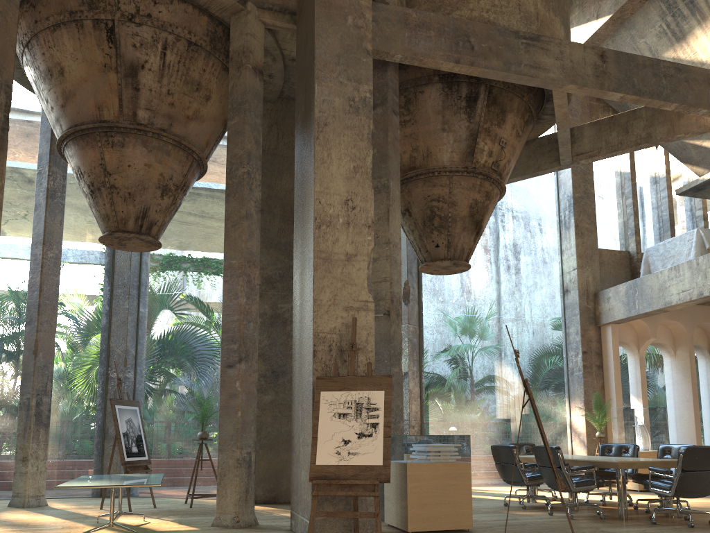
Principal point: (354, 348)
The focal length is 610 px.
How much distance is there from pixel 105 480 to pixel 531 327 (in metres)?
52.3

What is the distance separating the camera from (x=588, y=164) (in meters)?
13.5

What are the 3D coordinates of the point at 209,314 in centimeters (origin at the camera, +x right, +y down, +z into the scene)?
(-1103, -258, 4603)

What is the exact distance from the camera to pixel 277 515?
7.87 m

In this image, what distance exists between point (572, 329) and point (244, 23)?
29.3 ft

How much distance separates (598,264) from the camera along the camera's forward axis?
519 inches

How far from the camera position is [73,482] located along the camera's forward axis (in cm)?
614

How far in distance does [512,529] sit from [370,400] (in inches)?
99.2

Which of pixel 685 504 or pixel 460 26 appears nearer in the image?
pixel 460 26

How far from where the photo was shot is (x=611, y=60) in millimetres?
8488

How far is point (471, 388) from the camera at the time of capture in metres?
50.1

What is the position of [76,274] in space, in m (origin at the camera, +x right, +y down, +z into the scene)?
(-10.51, -2.81, 23.01)

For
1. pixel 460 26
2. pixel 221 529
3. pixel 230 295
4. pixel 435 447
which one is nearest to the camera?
pixel 221 529

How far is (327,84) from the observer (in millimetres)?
6258

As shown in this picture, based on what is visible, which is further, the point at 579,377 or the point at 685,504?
the point at 579,377

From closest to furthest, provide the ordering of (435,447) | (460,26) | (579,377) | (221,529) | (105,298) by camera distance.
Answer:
(221,529) < (460,26) < (579,377) < (435,447) < (105,298)

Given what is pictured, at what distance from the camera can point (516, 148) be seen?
9.48 metres

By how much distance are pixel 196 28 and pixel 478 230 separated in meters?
4.83

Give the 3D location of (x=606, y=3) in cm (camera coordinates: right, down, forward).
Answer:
(512, -703, 1241)

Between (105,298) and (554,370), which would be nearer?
(105,298)

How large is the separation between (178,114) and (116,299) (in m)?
4.04

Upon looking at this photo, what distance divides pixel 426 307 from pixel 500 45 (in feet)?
145

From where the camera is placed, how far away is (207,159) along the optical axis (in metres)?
8.88
